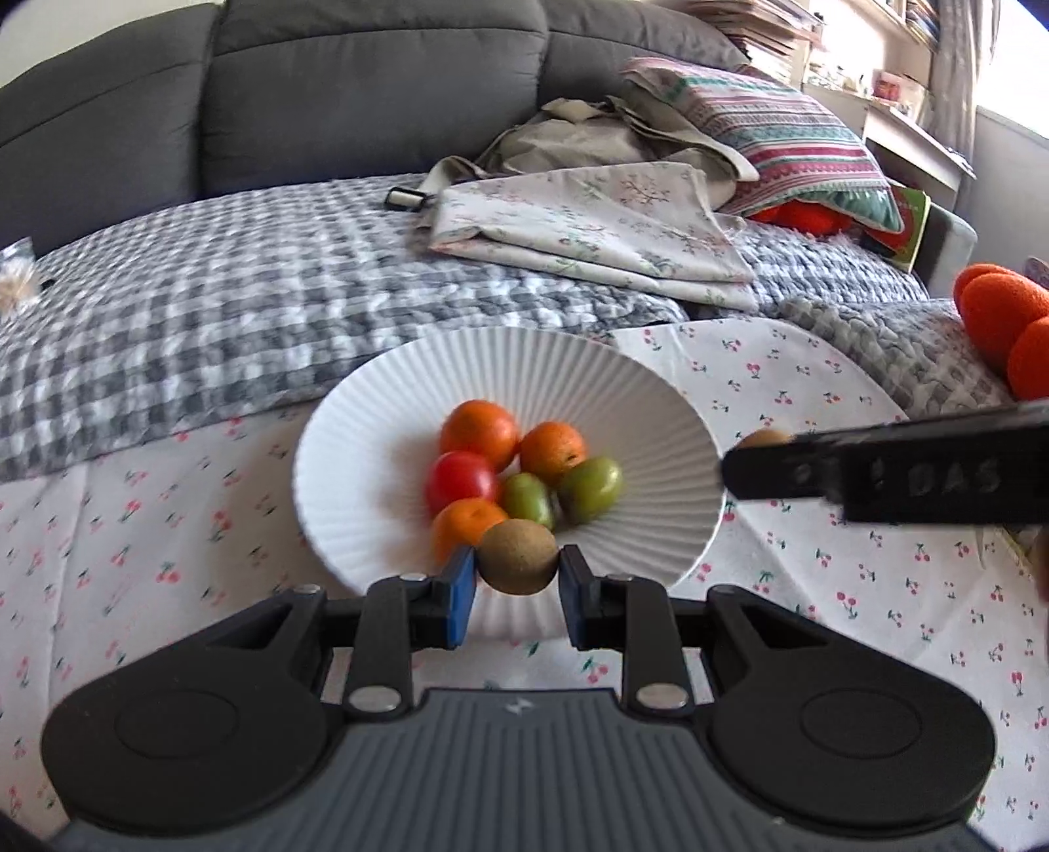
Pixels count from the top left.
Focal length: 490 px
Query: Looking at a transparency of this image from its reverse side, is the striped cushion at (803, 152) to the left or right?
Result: left
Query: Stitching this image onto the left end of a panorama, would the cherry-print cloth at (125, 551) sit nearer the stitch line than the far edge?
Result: no
